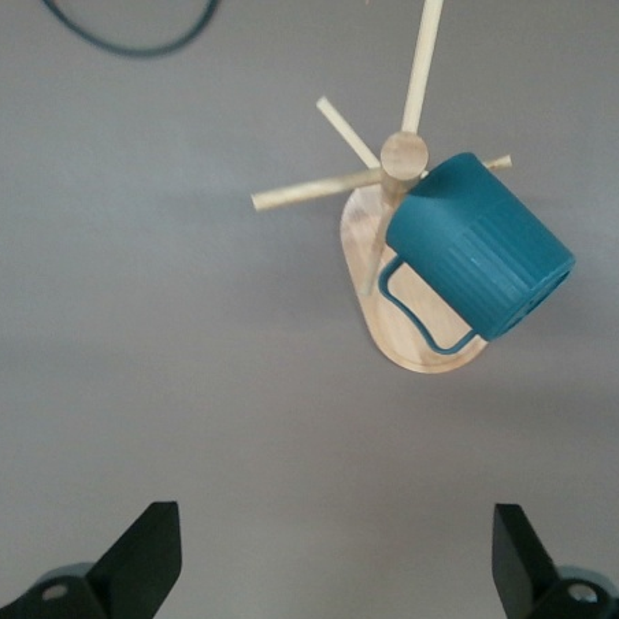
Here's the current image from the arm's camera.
[request] Along the line the hand is pointing, how far ahead of the fingertips does the cup at pixel (482, 247) lie? Round it.
[reply] ~14 cm
[request] Need to align with the cup at pixel (482, 247): what's my horizontal and vertical correction? Round it.
[reply] right 7 cm, up 10 cm
